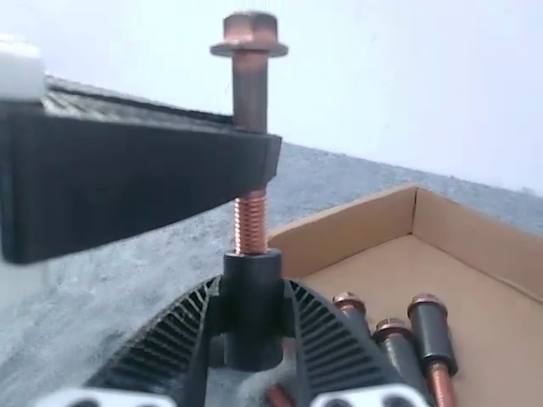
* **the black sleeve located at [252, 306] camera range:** 4.6 inches.
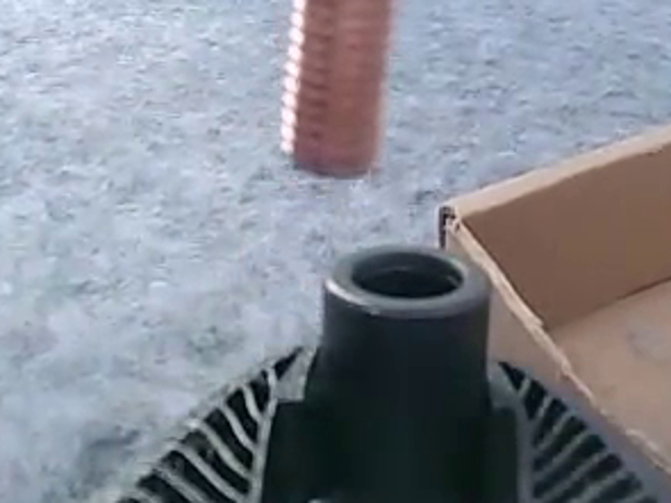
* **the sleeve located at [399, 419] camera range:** 4.7 inches.
